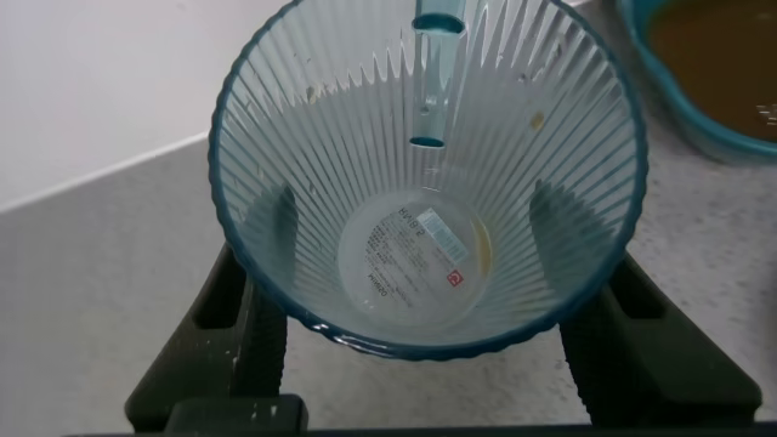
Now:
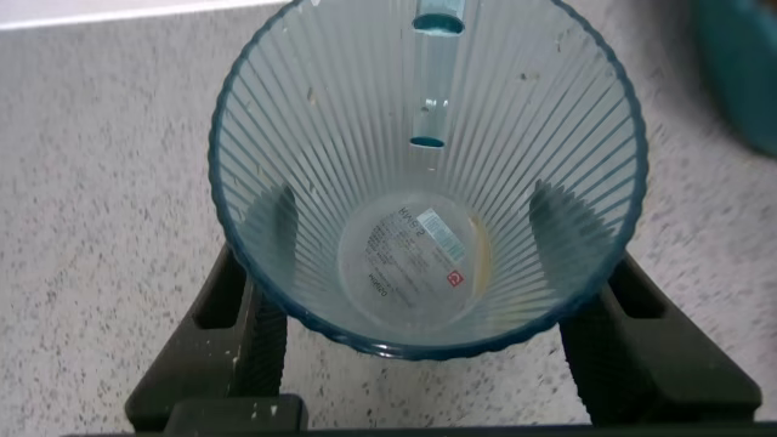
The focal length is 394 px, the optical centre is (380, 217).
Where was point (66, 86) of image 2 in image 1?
[168, 209]
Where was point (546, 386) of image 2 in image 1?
[559, 397]
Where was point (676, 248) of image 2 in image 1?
[656, 263]
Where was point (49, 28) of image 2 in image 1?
[147, 165]
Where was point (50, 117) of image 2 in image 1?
[163, 235]
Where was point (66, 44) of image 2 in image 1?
[161, 175]
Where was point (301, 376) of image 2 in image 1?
[373, 411]
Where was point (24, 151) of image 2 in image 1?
[152, 265]
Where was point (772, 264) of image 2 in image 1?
[744, 264]
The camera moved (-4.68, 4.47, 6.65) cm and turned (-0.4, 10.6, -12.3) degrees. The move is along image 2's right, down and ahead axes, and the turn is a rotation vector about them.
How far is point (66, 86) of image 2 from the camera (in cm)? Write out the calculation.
In image 1: (168, 209)
Lens distortion: small
Without the rotation = (168, 209) rotated by (0.4, -10.6, 12.3) degrees = (71, 146)
Parallax in y = 146 - 86 = 60 px
Pixels from centre = 146 - 217 = -71 px
Depth = (focal length · move down - pixels from centre · move ahead) / parallax = (394 · 4.47 - (-71) · 6.65) / 60 = (1761.18 - (-472.15)) / 60 = 2233.33 / 60 = 37.2 cm
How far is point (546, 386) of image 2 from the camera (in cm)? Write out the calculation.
In image 1: (559, 397)
Lens distortion: small
Without the rotation = (559, 397) rotated by (0.4, -10.6, 12.3) degrees = (438, 409)
Parallax in x = 438 - 546 = -108 px
Pixels from centre = 438 - 380 = 58 px
Depth = (focal length · move right - pixels from centre · move ahead) / parallax = (394 · (-4.68) - 58 · 6.65) / (-108) = (-1843.92 - 385.7) / (-108) = -2229.62 / (-108) = 20.6 cm
